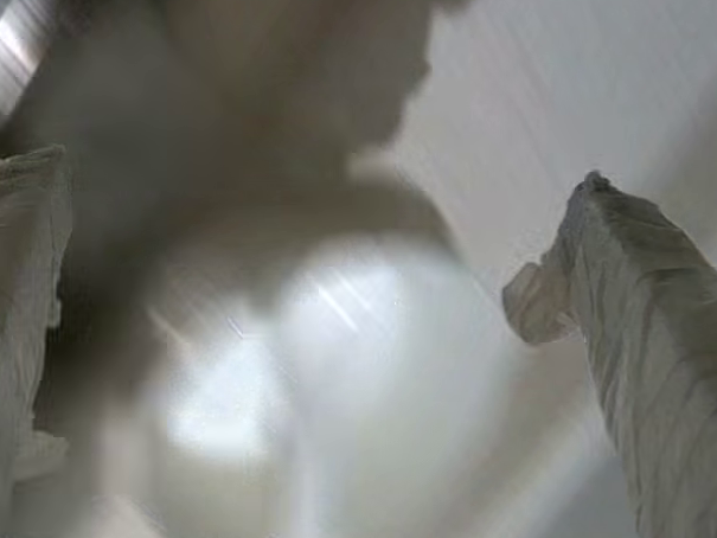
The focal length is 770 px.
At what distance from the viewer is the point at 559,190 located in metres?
0.301

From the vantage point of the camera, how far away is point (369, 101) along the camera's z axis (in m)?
0.253

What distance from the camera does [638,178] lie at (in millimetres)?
315

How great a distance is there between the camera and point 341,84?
0.248m

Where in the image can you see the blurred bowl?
[292, 404]

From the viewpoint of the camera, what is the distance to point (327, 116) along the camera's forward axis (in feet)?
0.831

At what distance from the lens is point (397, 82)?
25.4 centimetres

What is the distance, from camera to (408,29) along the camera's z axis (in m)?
0.247

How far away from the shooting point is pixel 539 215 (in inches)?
11.88
